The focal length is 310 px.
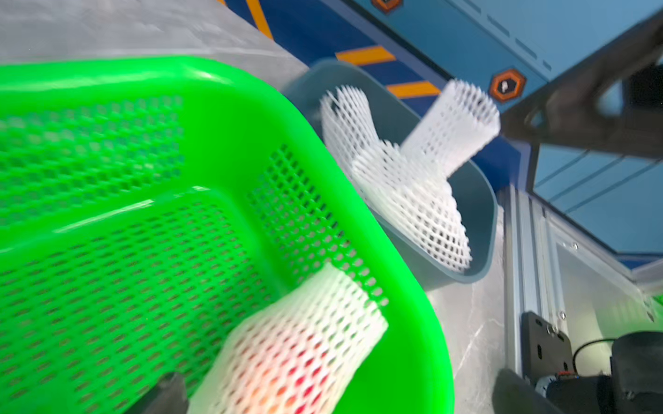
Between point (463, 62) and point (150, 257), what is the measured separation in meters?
0.422

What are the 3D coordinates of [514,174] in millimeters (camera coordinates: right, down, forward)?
(297, -49, 502)

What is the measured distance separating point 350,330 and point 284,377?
4.3 cm

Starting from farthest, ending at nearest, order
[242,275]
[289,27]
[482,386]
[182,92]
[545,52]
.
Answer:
[289,27] → [545,52] → [482,386] → [242,275] → [182,92]

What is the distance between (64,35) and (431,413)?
1.342 ft

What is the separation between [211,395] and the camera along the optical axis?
172 mm

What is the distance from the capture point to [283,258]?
0.853 feet

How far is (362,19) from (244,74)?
0.277 metres

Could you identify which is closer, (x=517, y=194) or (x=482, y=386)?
(x=482, y=386)

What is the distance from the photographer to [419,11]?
40.0cm

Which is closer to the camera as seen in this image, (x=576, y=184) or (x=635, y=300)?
(x=576, y=184)

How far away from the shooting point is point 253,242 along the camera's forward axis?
27.0 cm

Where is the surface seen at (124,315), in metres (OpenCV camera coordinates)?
(-0.134, 0.066, 0.208)

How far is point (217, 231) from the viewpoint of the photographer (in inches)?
10.29

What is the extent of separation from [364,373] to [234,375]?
87 mm

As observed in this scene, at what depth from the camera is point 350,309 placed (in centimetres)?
18.8

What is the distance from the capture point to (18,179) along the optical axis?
184mm

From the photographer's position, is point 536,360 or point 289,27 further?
point 289,27

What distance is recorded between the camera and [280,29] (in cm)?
48.4

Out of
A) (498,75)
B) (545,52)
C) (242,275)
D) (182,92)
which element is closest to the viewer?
(182,92)

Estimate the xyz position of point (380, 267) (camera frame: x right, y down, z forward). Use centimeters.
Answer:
(3.1, 3.6, 20.1)

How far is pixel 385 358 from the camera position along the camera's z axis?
0.201 m

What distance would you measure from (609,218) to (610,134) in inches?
21.91
